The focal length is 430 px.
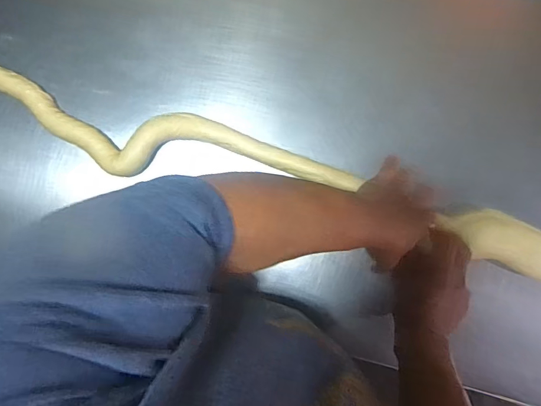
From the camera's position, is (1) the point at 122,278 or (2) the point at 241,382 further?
(2) the point at 241,382

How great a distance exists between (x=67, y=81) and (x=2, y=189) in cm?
18.0

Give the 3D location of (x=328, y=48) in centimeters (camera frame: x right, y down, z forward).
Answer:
(8.1, -22.1, 61.7)

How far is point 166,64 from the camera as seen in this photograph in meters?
0.589

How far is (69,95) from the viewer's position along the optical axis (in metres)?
0.578

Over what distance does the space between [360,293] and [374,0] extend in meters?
0.421

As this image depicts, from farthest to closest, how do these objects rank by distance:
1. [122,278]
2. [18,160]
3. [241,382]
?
[18,160], [241,382], [122,278]

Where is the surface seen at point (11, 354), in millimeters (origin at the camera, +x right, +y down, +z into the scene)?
(-89, 52, 140)

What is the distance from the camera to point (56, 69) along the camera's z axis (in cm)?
58.1

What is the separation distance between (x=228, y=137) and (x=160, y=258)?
0.360m

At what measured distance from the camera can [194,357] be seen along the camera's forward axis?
0.229m

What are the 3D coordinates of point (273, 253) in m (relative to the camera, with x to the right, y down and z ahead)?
(0.002, 0.042, 0.359)

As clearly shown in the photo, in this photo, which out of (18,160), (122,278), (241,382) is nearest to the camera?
(122,278)

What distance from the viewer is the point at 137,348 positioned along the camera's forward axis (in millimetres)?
194

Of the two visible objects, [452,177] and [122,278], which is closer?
[122,278]

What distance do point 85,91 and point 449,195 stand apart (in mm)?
522

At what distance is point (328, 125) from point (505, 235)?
0.892 feet

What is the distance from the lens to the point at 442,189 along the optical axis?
59.7 centimetres

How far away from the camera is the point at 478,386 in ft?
2.157

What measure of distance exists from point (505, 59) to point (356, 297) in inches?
15.92

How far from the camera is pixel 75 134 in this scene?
1.842ft

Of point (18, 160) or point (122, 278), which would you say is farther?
point (18, 160)

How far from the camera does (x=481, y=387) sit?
657 mm
